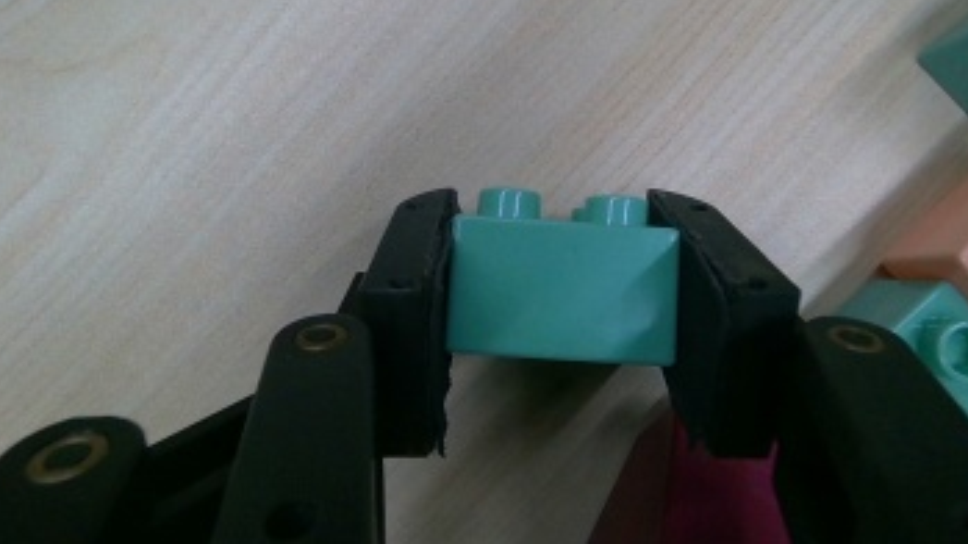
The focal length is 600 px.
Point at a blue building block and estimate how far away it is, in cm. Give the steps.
Pixel: (561, 287)
Edge pixels: (453, 269), (675, 282)
Size in pixels = sqrt((675 - 453)^2 + (282 - 269)^2) = 222 px
Physical size: about 3.1 cm
Distance = focal length * physical size / size in pixels = 600 * 3.1 / 222 = 8.4 cm
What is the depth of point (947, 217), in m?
0.10
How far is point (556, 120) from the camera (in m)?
0.12
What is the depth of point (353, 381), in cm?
6.4
